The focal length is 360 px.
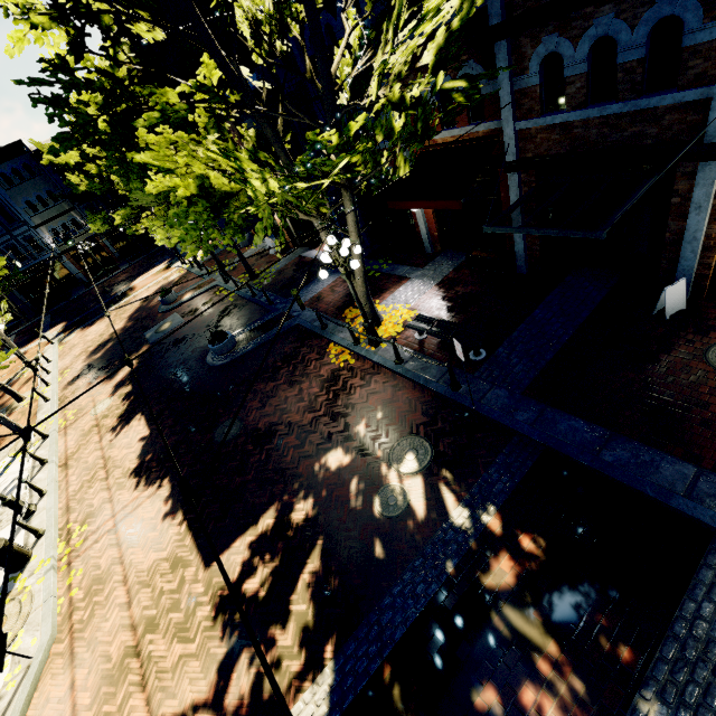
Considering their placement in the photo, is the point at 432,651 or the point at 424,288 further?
the point at 424,288

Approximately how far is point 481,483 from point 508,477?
1.72 ft

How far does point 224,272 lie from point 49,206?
27.4m

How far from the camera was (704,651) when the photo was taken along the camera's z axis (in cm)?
447

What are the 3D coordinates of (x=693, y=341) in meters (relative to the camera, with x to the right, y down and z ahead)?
(7.04, -0.34, 7.52)

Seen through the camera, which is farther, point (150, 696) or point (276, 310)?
point (276, 310)

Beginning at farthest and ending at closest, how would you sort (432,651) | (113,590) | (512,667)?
(113,590) > (432,651) > (512,667)

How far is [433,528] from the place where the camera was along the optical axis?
675 cm

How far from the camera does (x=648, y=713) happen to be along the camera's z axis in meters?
4.28

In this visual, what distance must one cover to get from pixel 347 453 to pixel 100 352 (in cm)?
1880

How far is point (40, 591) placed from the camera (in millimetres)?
8891

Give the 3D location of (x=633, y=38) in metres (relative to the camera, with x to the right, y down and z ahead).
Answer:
(5.00, -5.79, 6.49)

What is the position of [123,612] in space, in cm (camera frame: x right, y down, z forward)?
(-510, 554, 780)

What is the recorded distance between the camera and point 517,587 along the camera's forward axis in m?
5.62

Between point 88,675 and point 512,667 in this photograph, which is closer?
point 512,667

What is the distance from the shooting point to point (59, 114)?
22.2 ft

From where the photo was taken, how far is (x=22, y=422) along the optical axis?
16.9 metres

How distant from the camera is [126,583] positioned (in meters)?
8.32

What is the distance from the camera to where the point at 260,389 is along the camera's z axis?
39.7 feet

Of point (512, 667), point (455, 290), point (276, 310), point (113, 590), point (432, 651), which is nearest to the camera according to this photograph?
point (512, 667)

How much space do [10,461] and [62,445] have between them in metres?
2.43

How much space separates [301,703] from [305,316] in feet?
37.5

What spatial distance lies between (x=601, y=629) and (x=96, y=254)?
47277 mm
